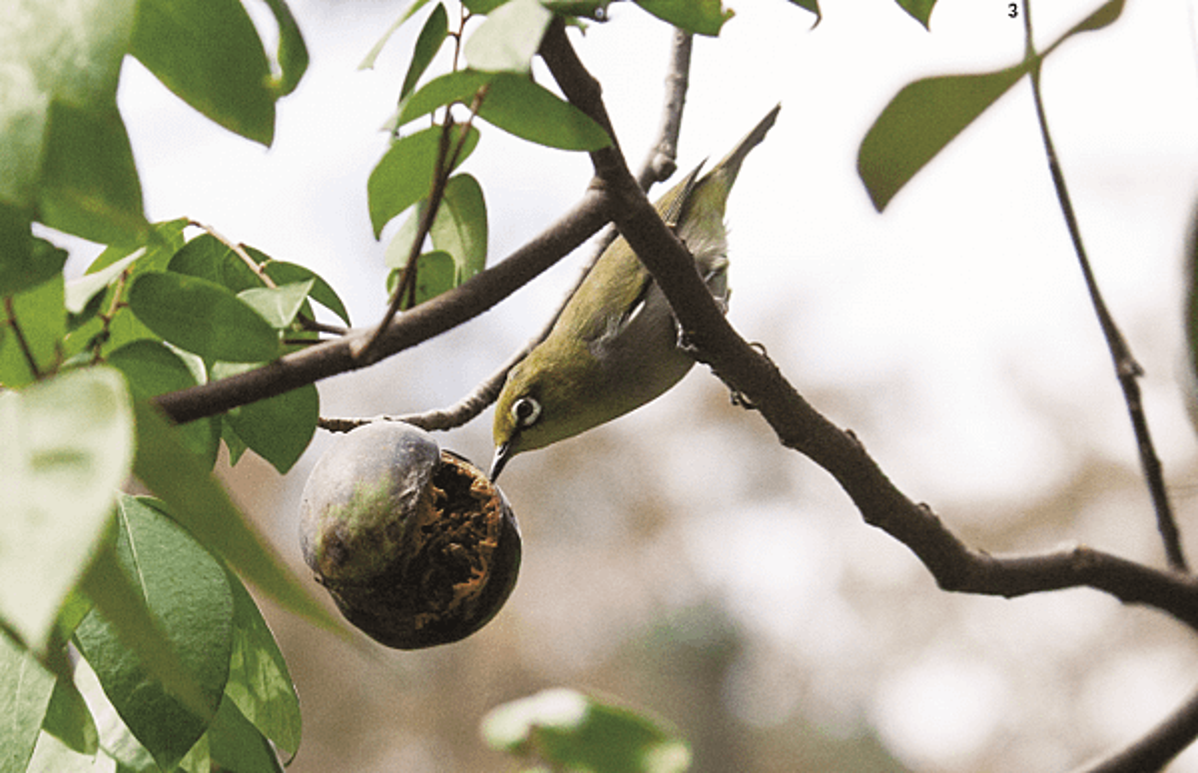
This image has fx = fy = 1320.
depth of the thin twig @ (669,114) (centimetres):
32.5
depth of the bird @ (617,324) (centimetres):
33.9
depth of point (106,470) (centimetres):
13.1
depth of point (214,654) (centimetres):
19.3
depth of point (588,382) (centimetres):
33.7
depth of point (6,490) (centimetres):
13.3
